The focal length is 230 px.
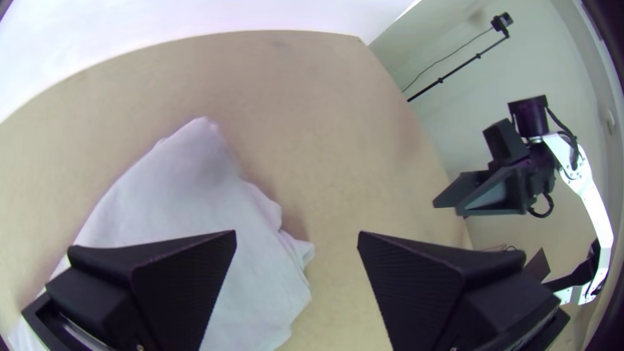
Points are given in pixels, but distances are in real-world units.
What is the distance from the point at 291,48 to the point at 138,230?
0.35 metres

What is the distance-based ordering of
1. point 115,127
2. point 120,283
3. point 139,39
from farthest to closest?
point 139,39 > point 115,127 > point 120,283

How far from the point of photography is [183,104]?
0.21 meters

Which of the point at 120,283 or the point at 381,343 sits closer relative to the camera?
the point at 120,283

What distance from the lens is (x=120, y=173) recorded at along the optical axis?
161 mm

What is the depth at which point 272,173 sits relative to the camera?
0.809 ft

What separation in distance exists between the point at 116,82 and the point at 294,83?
0.808 ft

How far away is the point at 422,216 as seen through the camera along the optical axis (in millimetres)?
383

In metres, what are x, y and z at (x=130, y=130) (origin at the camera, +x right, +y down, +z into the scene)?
(-0.168, -0.048, 0.176)

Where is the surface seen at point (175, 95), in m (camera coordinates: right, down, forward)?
(-0.137, -0.092, 0.212)

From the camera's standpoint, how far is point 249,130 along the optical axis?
24.9 centimetres

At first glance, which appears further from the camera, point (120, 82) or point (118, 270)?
point (120, 82)

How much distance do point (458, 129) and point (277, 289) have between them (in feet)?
5.52

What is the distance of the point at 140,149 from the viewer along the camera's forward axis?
178 millimetres

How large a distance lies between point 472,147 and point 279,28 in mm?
1586

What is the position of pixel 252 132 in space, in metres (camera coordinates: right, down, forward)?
(-0.052, -0.052, 0.250)

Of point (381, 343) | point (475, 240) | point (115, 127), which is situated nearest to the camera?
point (115, 127)

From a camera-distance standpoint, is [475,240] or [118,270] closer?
[118,270]

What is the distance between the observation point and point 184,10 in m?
0.20

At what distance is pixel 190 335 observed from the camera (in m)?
0.06

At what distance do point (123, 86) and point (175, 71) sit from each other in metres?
0.07

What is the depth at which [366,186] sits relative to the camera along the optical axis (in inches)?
12.60

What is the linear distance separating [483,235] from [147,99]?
6.392ft
